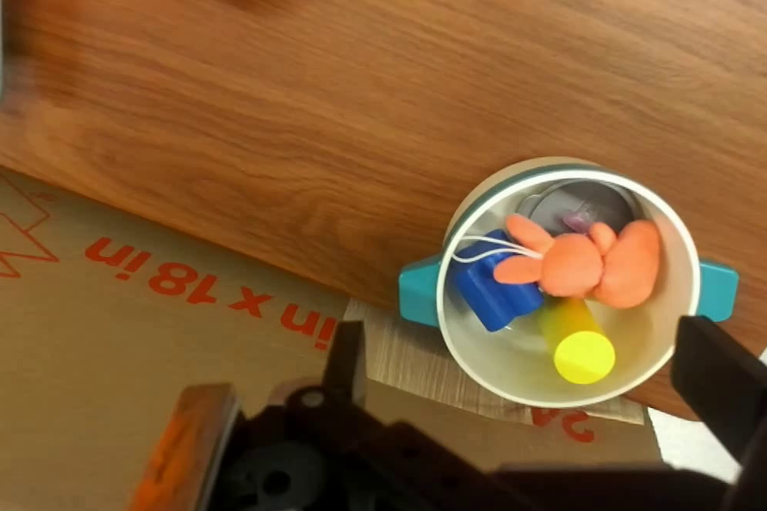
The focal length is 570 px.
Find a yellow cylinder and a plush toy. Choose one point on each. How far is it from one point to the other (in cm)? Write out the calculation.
Yellow cylinder: at (584, 358), depth ≈ 27.8 cm
Plush toy: at (574, 267), depth ≈ 28.8 cm
Offset across the image ≈ 4.5 cm
Depth offset = 28.8 − 27.8 = 1.0 cm
Straight-line distance = √(offset across the image² + depth offset²) = √(4.5² + 1.0²) = 4.6 cm
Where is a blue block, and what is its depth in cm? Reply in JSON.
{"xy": [493, 289], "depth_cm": 29.8}
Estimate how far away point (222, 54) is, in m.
0.31
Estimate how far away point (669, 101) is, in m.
0.30
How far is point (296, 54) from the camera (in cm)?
30.3
